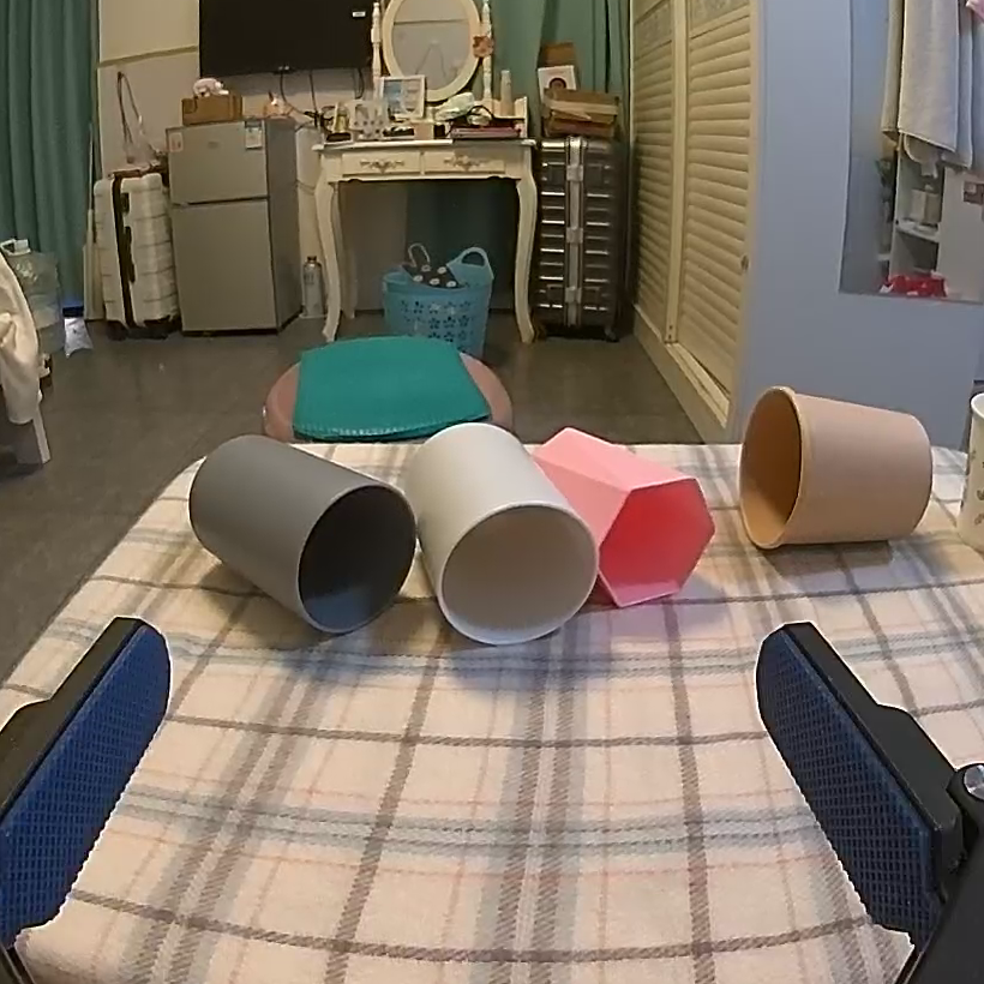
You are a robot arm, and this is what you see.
**Of the two, the tan paper cup at pixel column 831, row 472 and the plaid cloth at pixel column 397, row 862, which one is farther back?
Options: the tan paper cup | the plaid cloth**
the tan paper cup

**Would you mind estimating how wide the grey cup at pixel column 277, row 489 is?
Options: 59.9 cm | 6.4 cm | 28.5 cm | 13.5 cm**
6.4 cm

**Tell me the distance between the camera and the grey cup at pixel column 277, row 489.
Options: 31.9 cm | 45.1 cm | 22.6 cm**
31.9 cm

**How long is the grey cup at pixel column 277, row 489 in reality?
Options: 16.8 cm | 36.0 cm | 24.6 cm | 11.4 cm**
11.4 cm

**If I drew a straight line from the tan paper cup at pixel column 831, row 472 to the plaid cloth at pixel column 397, row 862, how long would it be?
Options: 18.4 cm | 26.7 cm**
26.7 cm

